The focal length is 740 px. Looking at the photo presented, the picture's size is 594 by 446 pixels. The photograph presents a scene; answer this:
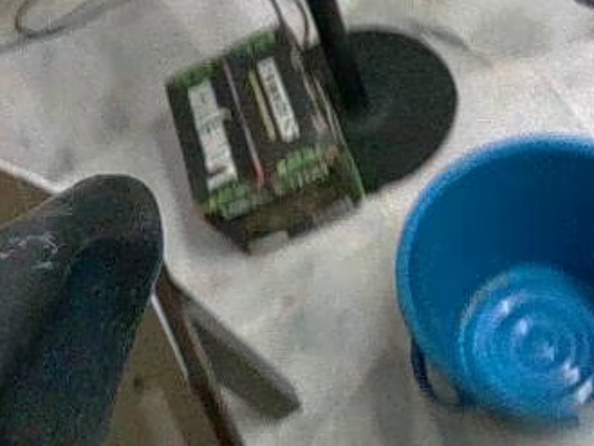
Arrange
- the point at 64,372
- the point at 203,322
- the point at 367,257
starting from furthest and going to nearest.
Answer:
the point at 367,257 → the point at 203,322 → the point at 64,372

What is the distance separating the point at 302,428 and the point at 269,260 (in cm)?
22.4

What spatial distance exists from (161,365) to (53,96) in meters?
0.96

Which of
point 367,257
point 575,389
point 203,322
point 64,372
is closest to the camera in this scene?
point 64,372

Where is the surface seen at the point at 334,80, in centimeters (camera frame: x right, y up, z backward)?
(5.1, 19.2, -98.4)

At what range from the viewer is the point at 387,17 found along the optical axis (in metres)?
1.12

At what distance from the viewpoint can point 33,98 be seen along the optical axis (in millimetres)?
1236

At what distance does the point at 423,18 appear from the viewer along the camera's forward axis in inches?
43.51

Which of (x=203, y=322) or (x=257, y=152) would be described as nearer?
(x=203, y=322)

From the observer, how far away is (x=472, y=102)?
3.340 ft

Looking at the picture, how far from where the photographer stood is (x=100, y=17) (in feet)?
4.23

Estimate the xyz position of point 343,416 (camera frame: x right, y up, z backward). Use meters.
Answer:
(0.056, -0.227, -0.884)

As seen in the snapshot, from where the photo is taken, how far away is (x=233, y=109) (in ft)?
3.07

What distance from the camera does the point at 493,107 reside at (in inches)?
39.59

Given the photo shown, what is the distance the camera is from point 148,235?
97 mm

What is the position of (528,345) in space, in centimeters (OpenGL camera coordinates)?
(26.9, -14.3, -85.4)

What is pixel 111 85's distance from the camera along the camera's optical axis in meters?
1.21

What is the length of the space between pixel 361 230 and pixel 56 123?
544 millimetres

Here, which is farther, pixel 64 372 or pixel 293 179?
pixel 293 179

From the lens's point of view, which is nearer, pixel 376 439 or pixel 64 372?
pixel 64 372

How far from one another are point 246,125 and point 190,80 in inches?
4.75

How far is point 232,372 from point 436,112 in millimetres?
475
